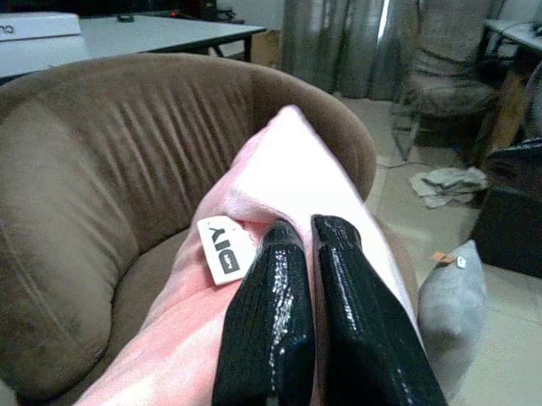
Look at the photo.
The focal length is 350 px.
i need the depth for the surface at (36,231)
(Unit: m) Use a full sentence.
Measured from the camera, the surface at (36,231) is 0.465 m away.

I'd like to know which is nearer the camera: the surface at (450,304) or the spot at (223,249). Use a full sentence.
Between the surface at (450,304) and the spot at (223,249), the lens is nearest to the spot at (223,249).

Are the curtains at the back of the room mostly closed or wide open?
Mostly closed

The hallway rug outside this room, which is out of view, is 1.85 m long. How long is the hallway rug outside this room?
1.85 m

How far off is the surface at (36,231) from the spot at (223,249)? (Unit: m) Use a full sentence.
In the real scene, the spot at (223,249) and the surface at (36,231) are separated by 0.453 m, point to point.

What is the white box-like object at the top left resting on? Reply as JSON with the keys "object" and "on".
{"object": "white box-like object", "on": "table"}

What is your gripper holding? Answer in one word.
Cloth

